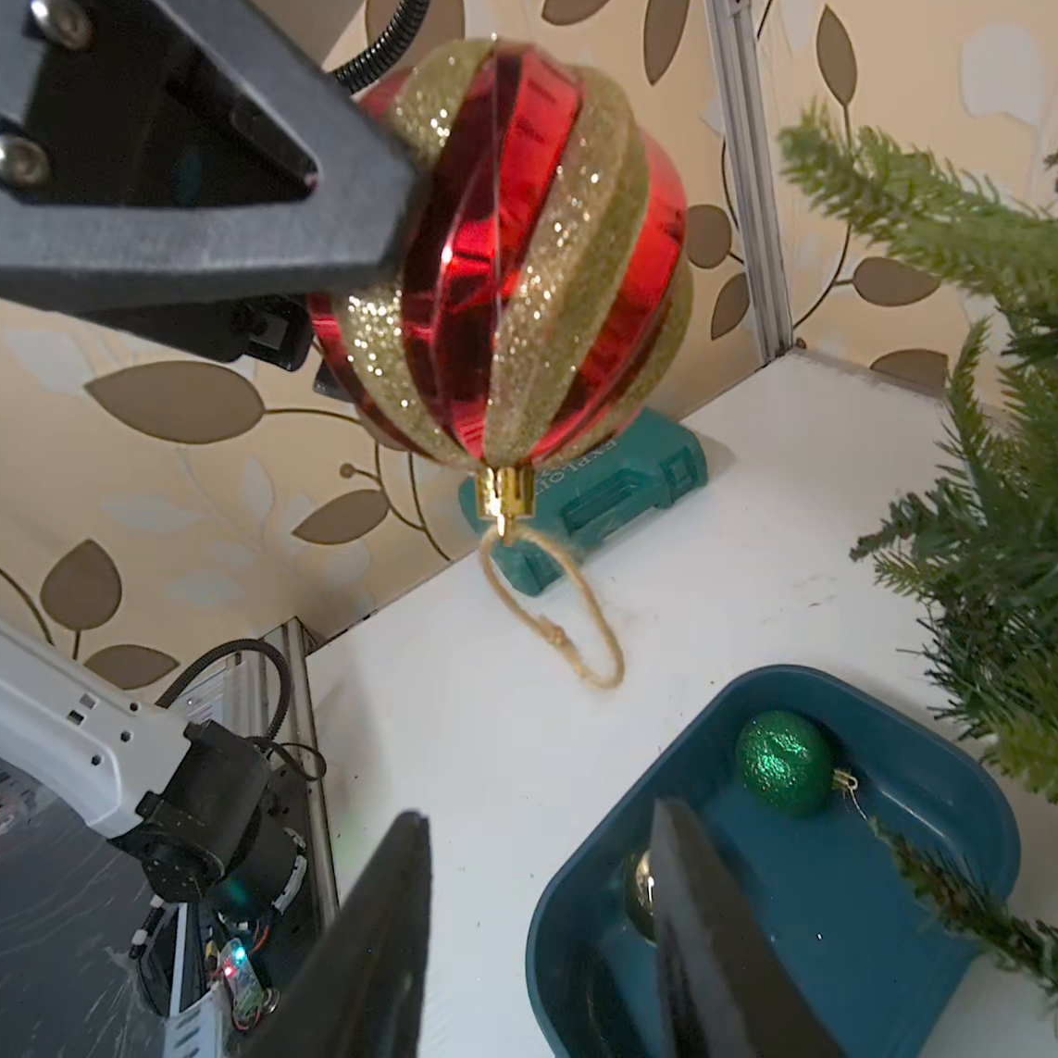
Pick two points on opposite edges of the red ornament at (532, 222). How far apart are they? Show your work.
Real span ≈ 6.2 cm
Opposite edges: (356, 405), (635, 117)
Span in the image = sqrt((635 - 356)^2 + (405 - 117)^2) = 401 px
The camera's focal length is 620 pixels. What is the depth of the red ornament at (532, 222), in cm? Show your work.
Depth = focal length * real span / span in the image = 620 * 6.2 / 401 = 9.6 cm
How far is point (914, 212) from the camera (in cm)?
12.3
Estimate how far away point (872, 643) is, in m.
0.473
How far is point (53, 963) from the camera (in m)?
0.529
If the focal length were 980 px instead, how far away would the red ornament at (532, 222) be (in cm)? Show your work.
Depth = focal length * real span / span in the image = 980 * 6.2 / 401 = 15.2 cm
